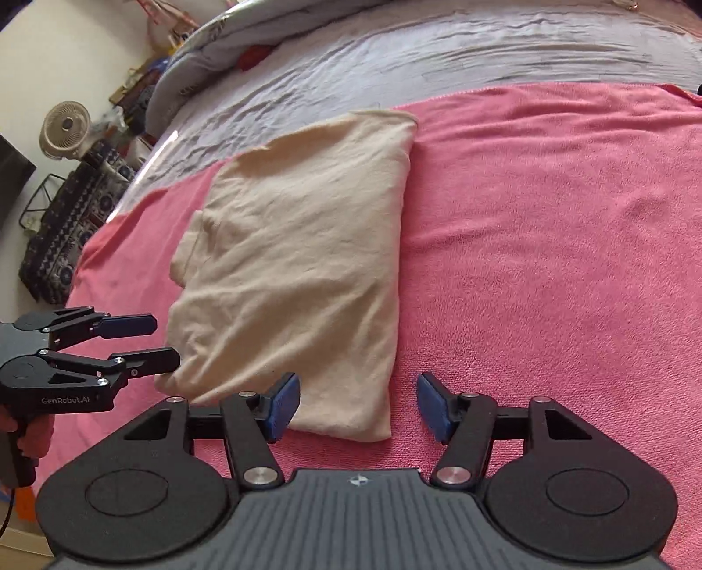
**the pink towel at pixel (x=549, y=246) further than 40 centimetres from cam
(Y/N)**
N.

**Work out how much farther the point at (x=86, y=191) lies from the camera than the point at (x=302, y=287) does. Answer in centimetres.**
88.2 centimetres farther.

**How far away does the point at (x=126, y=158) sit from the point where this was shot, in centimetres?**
Its depth is about 131.1 centimetres.

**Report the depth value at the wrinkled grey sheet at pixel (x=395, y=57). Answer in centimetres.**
It's 37.0 centimetres away.

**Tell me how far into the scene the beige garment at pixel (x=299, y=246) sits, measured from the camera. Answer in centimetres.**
It's 21.2 centimetres away.

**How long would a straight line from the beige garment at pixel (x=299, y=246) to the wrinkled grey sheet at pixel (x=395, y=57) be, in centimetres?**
My estimate is 36.0 centimetres.

